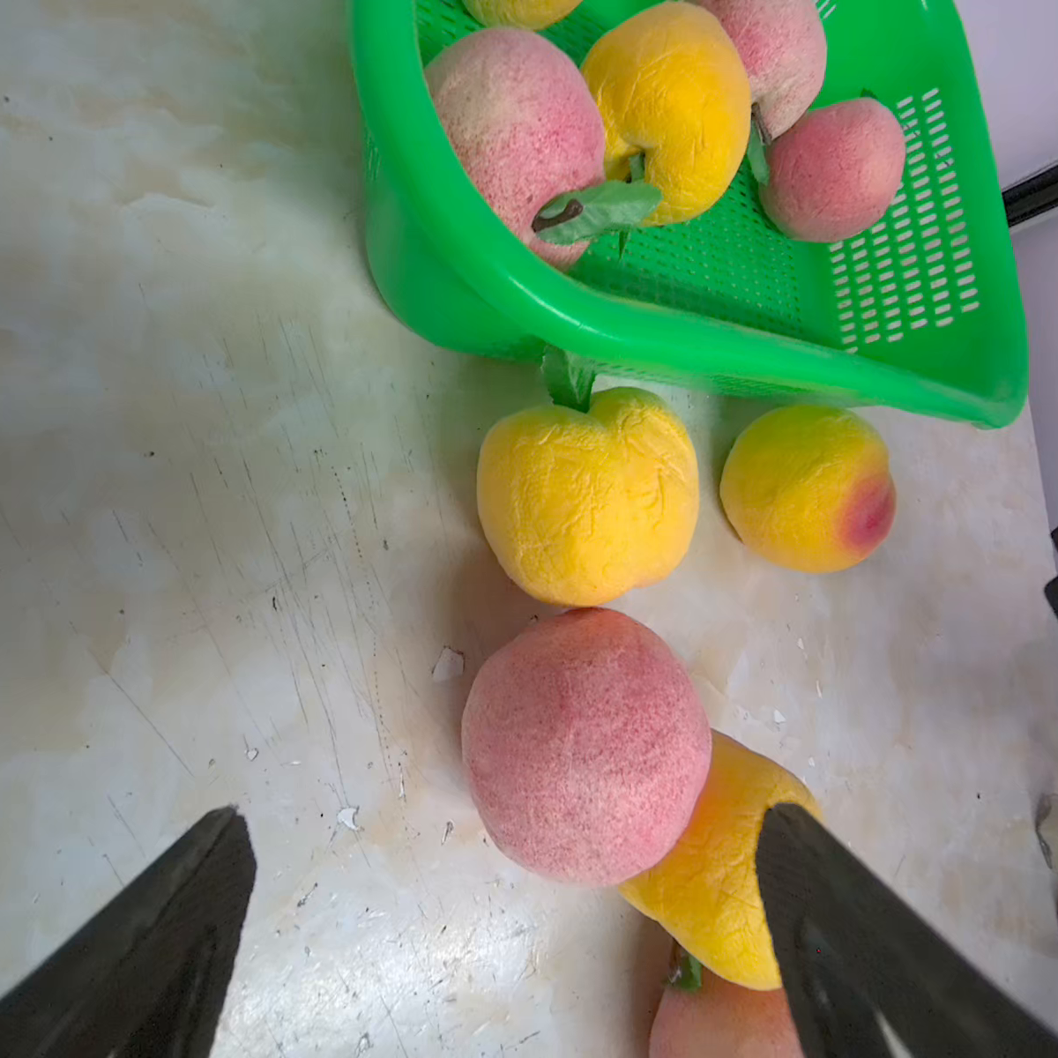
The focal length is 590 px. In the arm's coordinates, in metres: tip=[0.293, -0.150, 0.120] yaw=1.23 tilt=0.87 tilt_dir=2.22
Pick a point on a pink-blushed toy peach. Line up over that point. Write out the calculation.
Pink-blushed toy peach: pixel (588, 743)
Spot straight below the gripper: (309, 753)
Error right in the picture: about 0.057 m
Error up in the picture: about 0.006 m
Picture right, in the arm's axes = (cos(yaw), sin(yaw)) = (cos(1.23), sin(1.23)) = (0.334, 0.942)
Picture up, in the arm's axes = (-sin(yaw), cos(yaw)) = (-0.942, 0.334)
Move = error right * picture right + error up * picture up = 0.057 * (0.334, 0.942) + 0.006 * (-0.942, 0.334) = (0.013, 0.056) m
New position = tip + move = (0.293, -0.150) + (0.013, 0.056) = (0.306, -0.094) m
Length of the move = sqrt(0.013^2 + 0.056^2) = 0.057 m
Lined up before the move (within 0.02 m)? 0.057 >= 0.02, so no
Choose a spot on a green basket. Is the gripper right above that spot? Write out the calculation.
Green basket: pixel (888, 317)
Spot straight below the gripper: (309, 753)
Error right in the picture: about 0.320 m
Error up in the picture: about 0.212 m
Picture right, in the arm's axes = (cos(yaw), sin(yaw)) = (cos(1.23), sin(1.23)) = (0.334, 0.942)
Picture up, in the arm's axes = (-sin(yaw), cos(yaw)) = (-0.942, 0.334)
Move = error right * picture right + error up * picture up = 0.320 * (0.334, 0.942) + 0.212 * (-0.942, 0.334) = (-0.093, 0.372) m
New position = tip + move = (0.293, -0.150) + (-0.093, 0.372) = (0.200, 0.222) m
Length of the move = sqrt((-0.093)^2 + 0.372^2) = 0.383 m
Lined up (within 0.02 m)? 0.383 >= 0.02, so no
